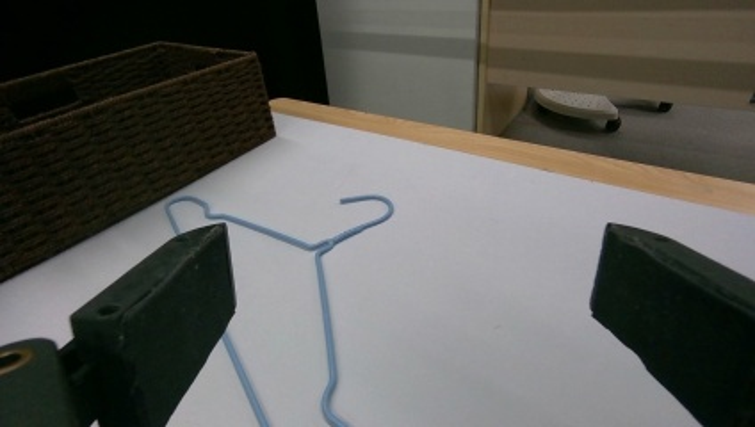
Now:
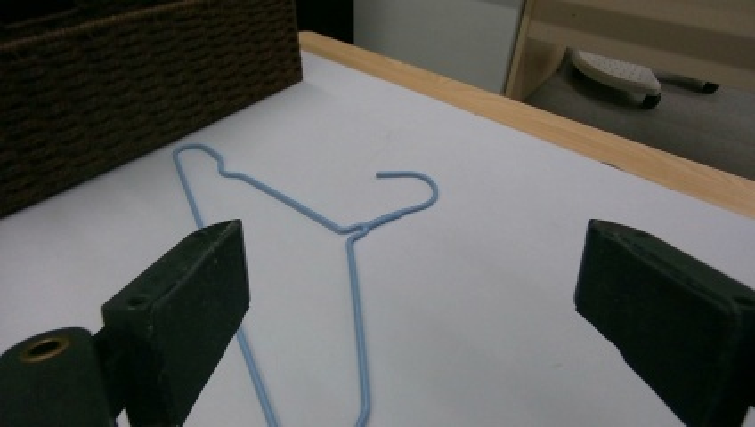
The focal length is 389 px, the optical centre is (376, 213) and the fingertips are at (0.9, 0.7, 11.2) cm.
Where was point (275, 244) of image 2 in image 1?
[254, 266]
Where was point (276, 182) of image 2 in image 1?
[255, 217]
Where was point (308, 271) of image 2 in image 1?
[283, 283]
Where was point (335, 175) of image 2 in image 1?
[305, 205]
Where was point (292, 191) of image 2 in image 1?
[268, 223]
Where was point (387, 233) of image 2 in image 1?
[350, 246]
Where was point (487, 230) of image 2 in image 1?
[436, 233]
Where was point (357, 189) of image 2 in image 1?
[323, 214]
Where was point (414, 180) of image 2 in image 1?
[372, 201]
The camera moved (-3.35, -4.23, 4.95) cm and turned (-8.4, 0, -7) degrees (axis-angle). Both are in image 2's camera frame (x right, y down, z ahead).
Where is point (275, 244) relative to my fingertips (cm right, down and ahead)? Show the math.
In image 1: (254, 266)
Lens distortion: small
With the camera's turn undone = (254, 266) rotated by (8.4, 0, 7) degrees = (253, 194)
Shift in y = 194 − 244 = -50 px
Pixels from centre = 194 − 213 = -19 px
Depth = (focal length × move down − pixels from centre × move ahead) ÷ shift = (389 × (-4.23) − (-19) × 4.95) ÷ (-50) = (-1645.47 − (-94.05)) ÷ (-50) = -1551.42 ÷ (-50) = 31.0 cm
Right of the camera = (x − centre x) × depth ÷ focal length = (275 − 376) × 31.0 ÷ 389 = -8.0 cm
Down from the camera = (y − centre y) × depth ÷ focal length = (244 − 213) × 31.0 ÷ 389 = 2.5 cm
Offset = (right, down, depth) − fingertips = (-8.0, 2.5, 31.0) − (0.9, 0.7, 11.2) = (-8.9, 1.8, 19.8) cm
Is that point where the fingertips would close? no
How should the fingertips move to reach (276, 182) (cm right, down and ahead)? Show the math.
In image 1: (255, 217)
Lens distortion: small
With the camera's turn undone = (255, 217) rotated by (8.4, 0, 7) degrees = (257, 145)
Shift in y = 145 − 182 = -37 px
Pixels from centre = 145 − 213 = -68 px
Depth = (focal length × move down − pixels from centre × move ahead) ÷ shift = (389 × (-4.23) − (-68) × 4.95) ÷ (-37) = (-1645.47 − (-336.6)) ÷ (-37) = -1308.87 ÷ (-37) = 35.4 cm
Right of the camera = (x − centre x) × depth ÷ focal length = (276 − 376) × 35.4 ÷ 389 = -9.1 cm
Down from the camera = (y − centre y) × depth ÷ focal length = (182 − 213) × 35.4 ÷ 389 = -2.8 cm
Offset = (right, down, depth) − fingertips = (-9.1, -2.8, 35.4) − (0.9, 0.7, 11.2) = (-10.0, -3.5, 24.2) cm
Is that point where the fingertips would close? no
